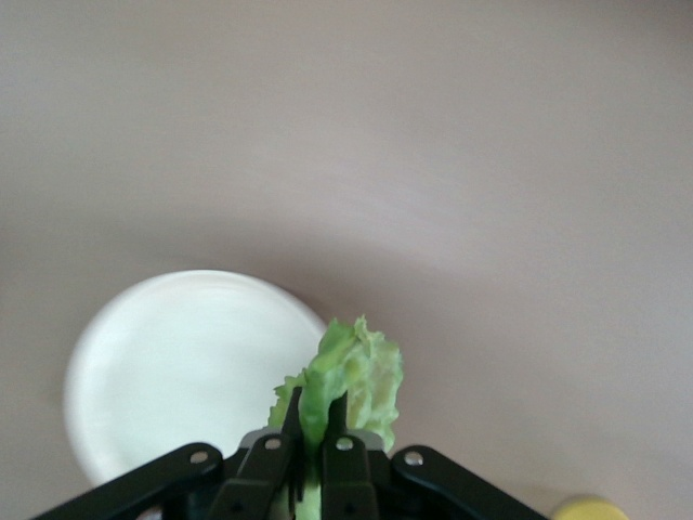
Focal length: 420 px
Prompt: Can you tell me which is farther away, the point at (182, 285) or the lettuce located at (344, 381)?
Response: the point at (182, 285)

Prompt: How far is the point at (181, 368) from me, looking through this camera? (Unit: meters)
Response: 0.314 m

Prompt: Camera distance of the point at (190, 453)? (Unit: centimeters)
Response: 11.0 cm

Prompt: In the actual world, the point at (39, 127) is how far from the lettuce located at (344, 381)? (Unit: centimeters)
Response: 31.3 cm

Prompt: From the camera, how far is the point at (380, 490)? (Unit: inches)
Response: 4.2 in

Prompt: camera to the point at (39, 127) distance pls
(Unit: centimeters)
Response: 30.9 cm

